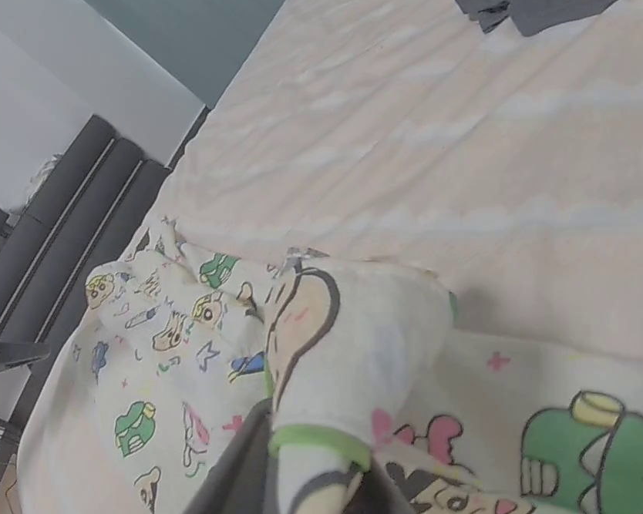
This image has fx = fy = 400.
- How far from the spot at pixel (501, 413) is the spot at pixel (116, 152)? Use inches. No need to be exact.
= 81
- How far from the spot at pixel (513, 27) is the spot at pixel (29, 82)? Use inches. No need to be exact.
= 82
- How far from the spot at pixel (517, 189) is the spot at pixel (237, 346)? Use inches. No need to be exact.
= 7
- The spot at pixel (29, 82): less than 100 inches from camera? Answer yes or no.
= yes
